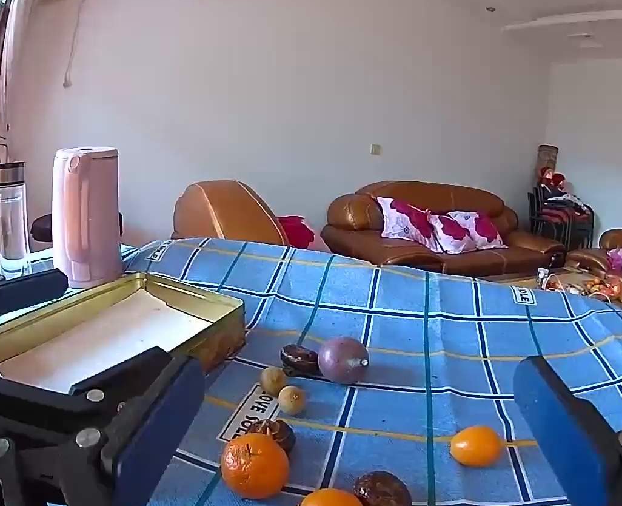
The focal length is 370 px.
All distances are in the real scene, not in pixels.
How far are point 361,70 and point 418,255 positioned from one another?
1630 mm

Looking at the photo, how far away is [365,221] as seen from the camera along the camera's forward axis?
2.700 meters

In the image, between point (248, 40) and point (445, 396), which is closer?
point (445, 396)

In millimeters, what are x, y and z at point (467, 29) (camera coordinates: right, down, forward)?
(1538, -2316, 3077)

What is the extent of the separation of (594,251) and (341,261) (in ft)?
11.065

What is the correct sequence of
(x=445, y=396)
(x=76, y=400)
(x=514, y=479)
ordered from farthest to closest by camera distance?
1. (x=445, y=396)
2. (x=514, y=479)
3. (x=76, y=400)

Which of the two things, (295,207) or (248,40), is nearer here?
(248,40)

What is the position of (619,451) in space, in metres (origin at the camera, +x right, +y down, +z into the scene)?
(0.068, 0.047, 0.053)

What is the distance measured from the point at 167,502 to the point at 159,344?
22.6cm

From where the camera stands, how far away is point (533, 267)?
275.3 centimetres

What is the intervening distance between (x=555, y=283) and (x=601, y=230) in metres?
2.591

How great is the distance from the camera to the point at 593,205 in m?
3.281

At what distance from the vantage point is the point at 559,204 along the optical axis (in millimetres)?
3265

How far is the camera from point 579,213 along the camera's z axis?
316.1cm

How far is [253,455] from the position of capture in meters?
0.217

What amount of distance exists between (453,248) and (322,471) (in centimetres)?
255.5

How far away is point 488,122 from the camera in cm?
345.7

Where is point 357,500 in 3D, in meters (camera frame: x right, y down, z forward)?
(0.024, 0.153, 0.193)

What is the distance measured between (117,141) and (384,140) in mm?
2143

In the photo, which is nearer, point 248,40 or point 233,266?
point 233,266

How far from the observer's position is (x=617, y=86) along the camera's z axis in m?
2.830

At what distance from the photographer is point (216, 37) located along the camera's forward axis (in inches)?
90.73

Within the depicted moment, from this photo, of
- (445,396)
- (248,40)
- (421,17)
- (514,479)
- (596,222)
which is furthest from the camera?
(596,222)
